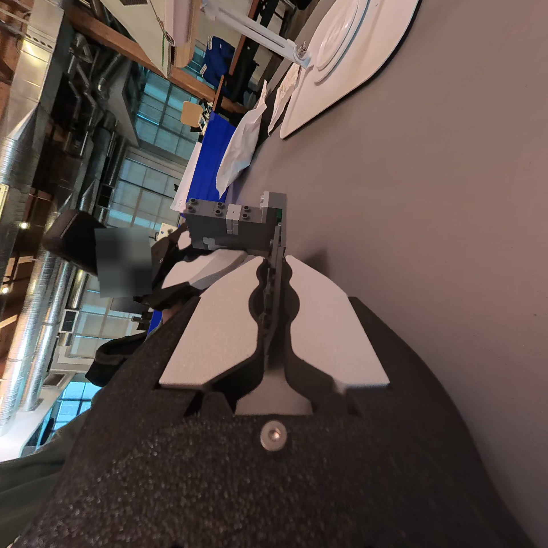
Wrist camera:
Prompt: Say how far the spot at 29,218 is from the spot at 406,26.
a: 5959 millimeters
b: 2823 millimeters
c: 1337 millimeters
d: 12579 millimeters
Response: a

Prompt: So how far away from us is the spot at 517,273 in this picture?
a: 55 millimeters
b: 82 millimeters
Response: b

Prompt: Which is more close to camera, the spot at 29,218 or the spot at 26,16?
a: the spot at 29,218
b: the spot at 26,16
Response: b

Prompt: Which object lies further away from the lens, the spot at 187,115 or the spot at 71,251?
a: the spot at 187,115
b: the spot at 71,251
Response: a

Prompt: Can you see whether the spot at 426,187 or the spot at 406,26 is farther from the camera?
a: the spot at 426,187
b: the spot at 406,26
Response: b

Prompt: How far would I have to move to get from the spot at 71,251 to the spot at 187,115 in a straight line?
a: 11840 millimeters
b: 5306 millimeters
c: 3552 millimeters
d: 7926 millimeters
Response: c

